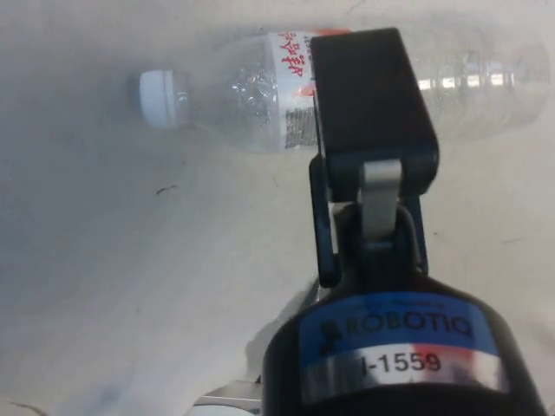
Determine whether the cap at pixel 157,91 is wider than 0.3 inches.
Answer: yes
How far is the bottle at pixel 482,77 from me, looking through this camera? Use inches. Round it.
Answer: 11
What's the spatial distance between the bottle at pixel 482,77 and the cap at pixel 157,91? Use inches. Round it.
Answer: 7
